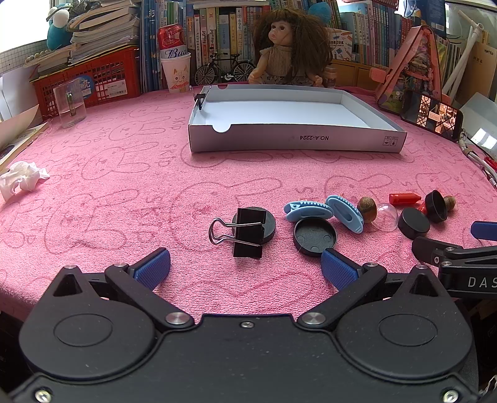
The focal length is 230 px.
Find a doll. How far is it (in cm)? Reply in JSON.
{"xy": [290, 41], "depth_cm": 45.0}
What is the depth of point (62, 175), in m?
0.242
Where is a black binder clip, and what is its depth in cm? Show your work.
Position in the image: (247, 238)
Endpoints: (233, 256), (238, 208)
Size in the image = sqrt((238 - 233)^2 + (256 - 208)^2) = 48 px
Real size: about 3.3 cm
Distance from the camera = focal length * real size / size in the image = 230 * 3.3 / 48 = 15.8 cm
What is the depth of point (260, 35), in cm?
48.3
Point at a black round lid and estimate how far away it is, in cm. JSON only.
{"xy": [314, 234], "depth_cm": 16.9}
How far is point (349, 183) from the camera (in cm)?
23.0
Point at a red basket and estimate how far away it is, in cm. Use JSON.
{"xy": [120, 64], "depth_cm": 48.0}
